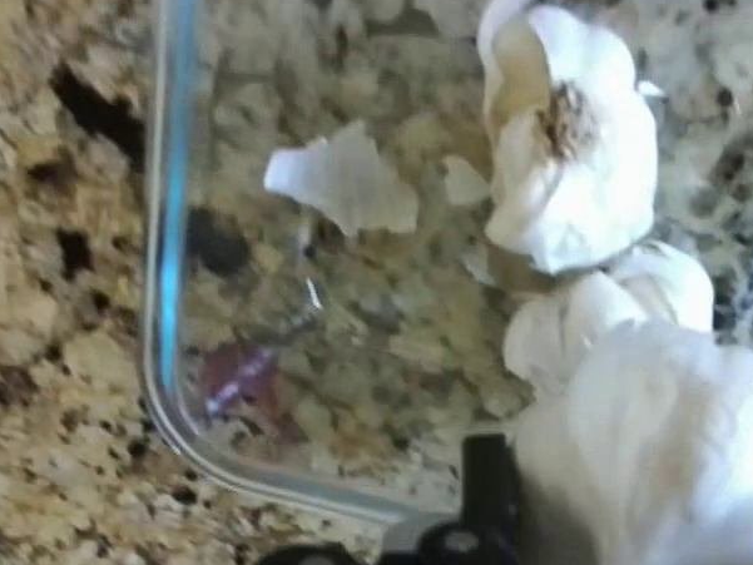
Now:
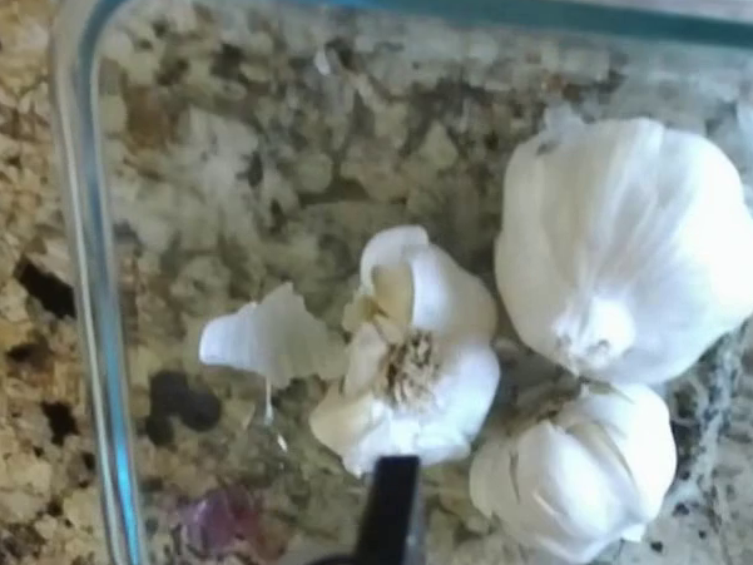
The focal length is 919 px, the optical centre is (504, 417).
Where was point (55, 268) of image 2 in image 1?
[95, 79]
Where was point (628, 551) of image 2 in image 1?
hidden
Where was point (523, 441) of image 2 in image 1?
[574, 292]
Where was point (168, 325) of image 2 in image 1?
[206, 155]
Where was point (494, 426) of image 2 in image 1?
[535, 290]
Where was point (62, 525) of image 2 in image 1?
[58, 372]
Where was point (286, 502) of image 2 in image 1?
[303, 364]
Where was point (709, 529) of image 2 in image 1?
hidden
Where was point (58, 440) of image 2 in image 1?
[68, 274]
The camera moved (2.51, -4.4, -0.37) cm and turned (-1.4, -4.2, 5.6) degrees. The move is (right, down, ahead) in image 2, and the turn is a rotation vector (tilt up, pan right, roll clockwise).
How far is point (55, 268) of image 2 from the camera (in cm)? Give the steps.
Match in image 1: (95, 79)
Lens distortion: small
Corrected for the turn = (95, 79) rotated by (1.4, 4.2, -5.6) degrees = (139, 102)
Disparity in y = 102 − 268 = -166 px
Pixels from centre = 102 − 417 = -315 px
Depth = (focal length × move down − pixels from centre × move ahead) / disparity = (919 × (-4.4) − (-315) × (-0.37)) / (-166) = (-4043.6 − 116.55) / (-166) = -4160.15 / (-166) = 25.1 cm
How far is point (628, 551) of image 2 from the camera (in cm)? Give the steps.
Match in image 1: hidden, so can't triangulate
Depth ≈ 27.6 cm
